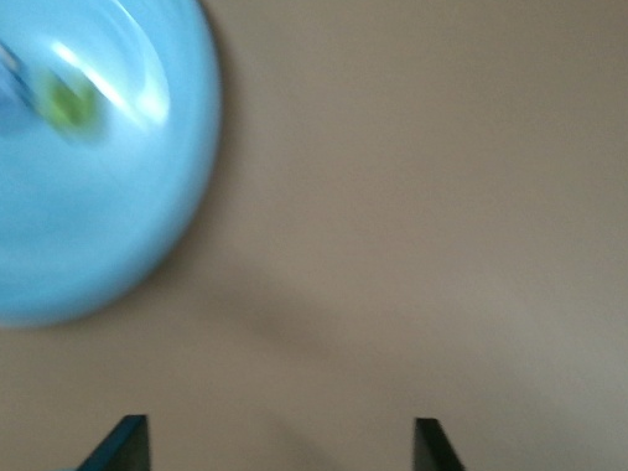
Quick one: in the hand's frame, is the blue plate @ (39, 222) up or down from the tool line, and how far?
up by 77 mm

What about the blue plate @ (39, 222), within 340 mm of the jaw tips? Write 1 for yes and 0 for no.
1

